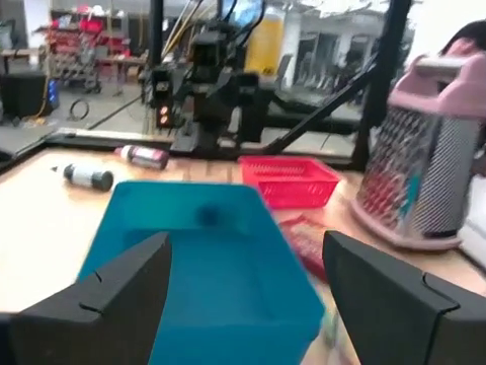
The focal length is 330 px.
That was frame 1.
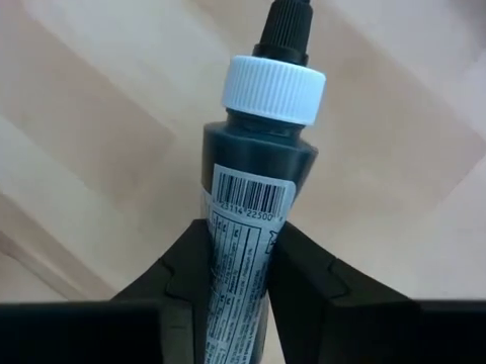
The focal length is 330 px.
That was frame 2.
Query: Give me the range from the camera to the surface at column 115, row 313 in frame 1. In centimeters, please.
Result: 6.0
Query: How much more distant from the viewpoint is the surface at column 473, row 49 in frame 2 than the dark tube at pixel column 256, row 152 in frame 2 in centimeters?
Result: 7.0
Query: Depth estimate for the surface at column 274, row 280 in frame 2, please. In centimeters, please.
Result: 9.0
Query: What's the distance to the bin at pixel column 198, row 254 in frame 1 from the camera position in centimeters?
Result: 40.0
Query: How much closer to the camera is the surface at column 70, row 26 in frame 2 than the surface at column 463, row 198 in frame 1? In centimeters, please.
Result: 31.5
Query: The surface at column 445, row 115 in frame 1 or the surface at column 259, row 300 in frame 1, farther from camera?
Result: surface at column 445, row 115 in frame 1
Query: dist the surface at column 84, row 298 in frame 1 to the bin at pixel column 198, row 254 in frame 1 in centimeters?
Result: 34.8
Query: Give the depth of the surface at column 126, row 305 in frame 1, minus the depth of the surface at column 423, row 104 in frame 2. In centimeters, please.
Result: -8.9
